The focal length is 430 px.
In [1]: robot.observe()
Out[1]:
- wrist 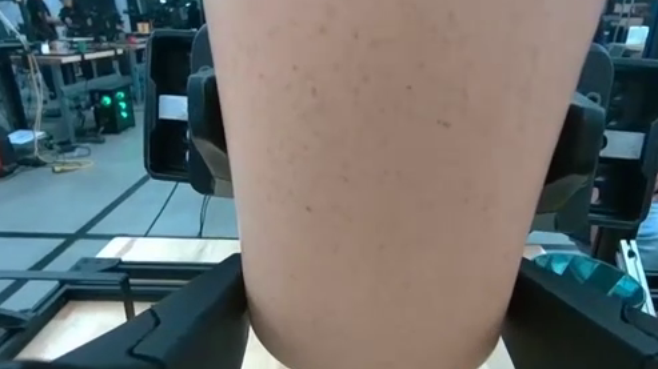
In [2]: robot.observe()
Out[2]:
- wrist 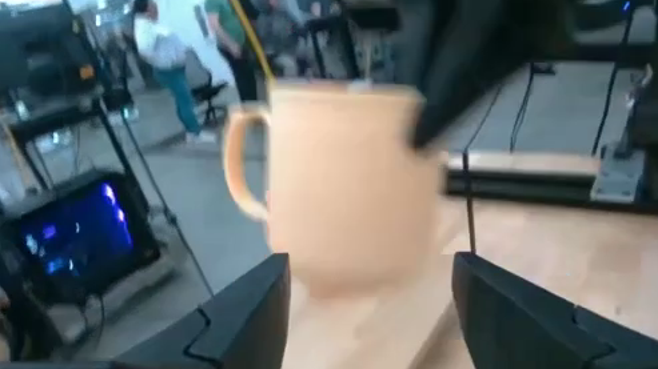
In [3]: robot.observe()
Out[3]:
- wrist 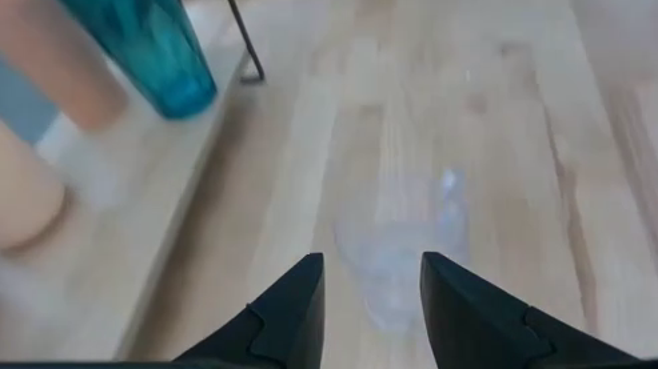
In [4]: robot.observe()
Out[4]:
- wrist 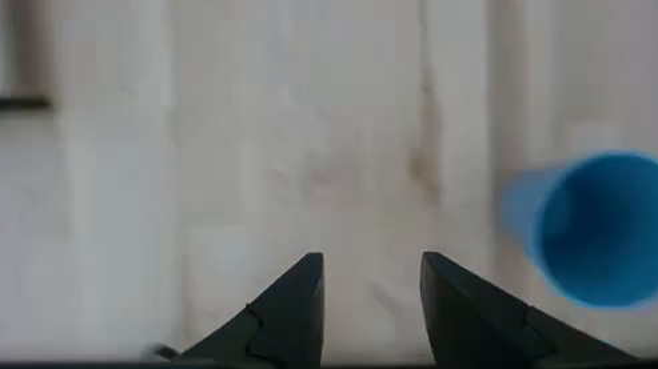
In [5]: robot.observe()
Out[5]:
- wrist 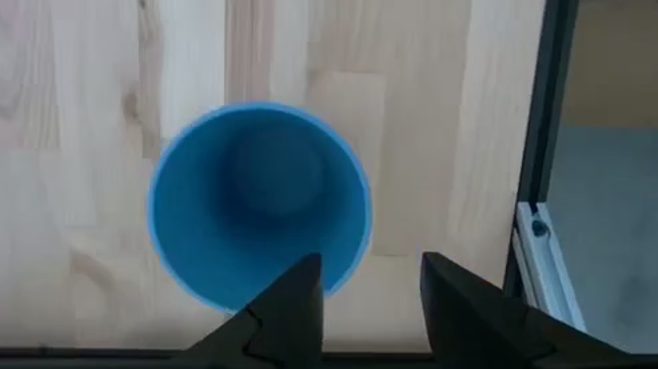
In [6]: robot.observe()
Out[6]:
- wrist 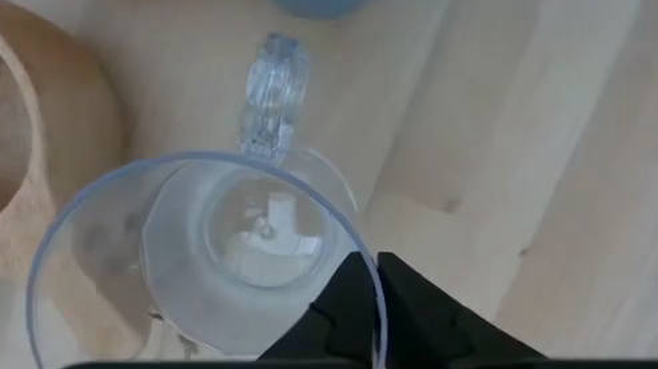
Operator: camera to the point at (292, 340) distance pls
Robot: roughly 6.3 centimeters
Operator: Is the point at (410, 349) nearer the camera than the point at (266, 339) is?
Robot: yep
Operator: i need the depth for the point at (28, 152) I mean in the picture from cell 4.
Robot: roughly 34.3 centimeters
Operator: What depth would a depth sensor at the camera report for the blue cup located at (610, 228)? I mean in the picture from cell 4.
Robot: roughly 26.6 centimeters
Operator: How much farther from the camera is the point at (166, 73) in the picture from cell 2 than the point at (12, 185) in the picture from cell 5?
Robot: 416.5 centimeters
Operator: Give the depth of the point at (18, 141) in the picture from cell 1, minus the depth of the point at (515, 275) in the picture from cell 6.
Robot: 331.4 centimeters
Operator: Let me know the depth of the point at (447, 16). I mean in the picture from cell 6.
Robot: roughly 23.0 centimeters
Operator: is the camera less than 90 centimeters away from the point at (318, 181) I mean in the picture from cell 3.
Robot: yep
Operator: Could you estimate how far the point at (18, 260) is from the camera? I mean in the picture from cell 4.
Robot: roughly 35.0 centimeters
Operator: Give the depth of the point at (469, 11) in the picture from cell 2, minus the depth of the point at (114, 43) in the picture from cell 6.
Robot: -3.4 centimeters
